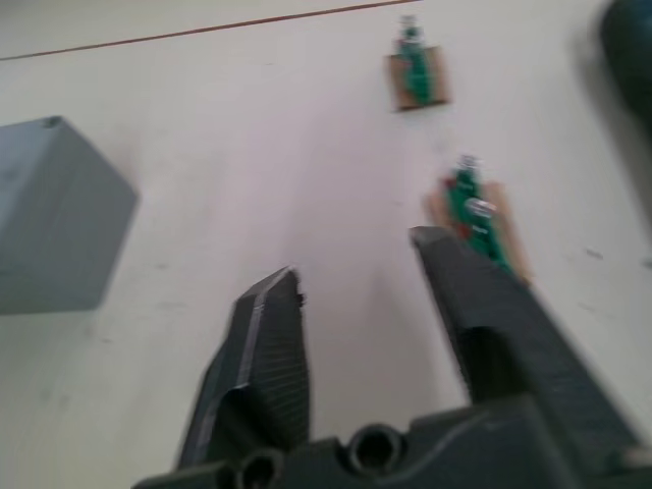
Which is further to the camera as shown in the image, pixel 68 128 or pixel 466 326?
pixel 68 128

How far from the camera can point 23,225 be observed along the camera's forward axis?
140mm

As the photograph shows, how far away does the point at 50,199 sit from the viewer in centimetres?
14.8

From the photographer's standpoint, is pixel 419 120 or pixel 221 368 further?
pixel 419 120

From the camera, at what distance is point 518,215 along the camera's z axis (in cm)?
14.1

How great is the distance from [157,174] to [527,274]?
0.164 metres

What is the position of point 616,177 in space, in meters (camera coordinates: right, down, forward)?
(0.110, -0.024, 0.150)

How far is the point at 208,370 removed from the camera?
70 mm

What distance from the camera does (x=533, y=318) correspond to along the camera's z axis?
62mm

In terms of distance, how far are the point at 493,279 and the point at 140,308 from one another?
5.26 inches

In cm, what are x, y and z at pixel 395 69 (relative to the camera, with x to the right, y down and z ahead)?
(3.2, -8.0, 18.5)

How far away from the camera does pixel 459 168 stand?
5.99 inches

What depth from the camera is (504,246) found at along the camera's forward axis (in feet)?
0.435

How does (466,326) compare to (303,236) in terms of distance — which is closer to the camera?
(466,326)

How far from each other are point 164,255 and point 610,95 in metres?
0.204

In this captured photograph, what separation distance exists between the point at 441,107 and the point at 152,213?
0.137 meters

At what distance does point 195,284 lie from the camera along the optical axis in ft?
0.504

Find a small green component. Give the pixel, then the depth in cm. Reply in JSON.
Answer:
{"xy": [473, 208], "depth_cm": 13.2}
